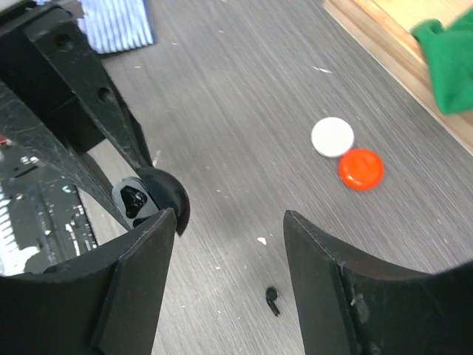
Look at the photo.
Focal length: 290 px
Question: Give the 3D distance separating the white disc located at [332, 136] and the striped cloth located at [115, 26]. Measure in mm.
Answer: ~360 millimetres

Question: Farther one, the striped cloth located at [115, 26] or the white disc?
Answer: The striped cloth

Question: What's the grasp width for the white disc, in mm?
Answer: ~49 millimetres

